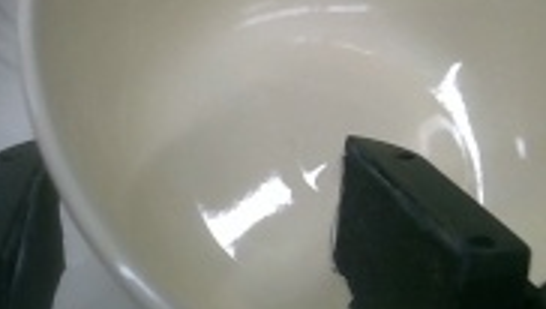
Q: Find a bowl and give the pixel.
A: <430, 58>
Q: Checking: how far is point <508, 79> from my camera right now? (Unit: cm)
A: 13.5
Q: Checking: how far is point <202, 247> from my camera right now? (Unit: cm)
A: 11.9
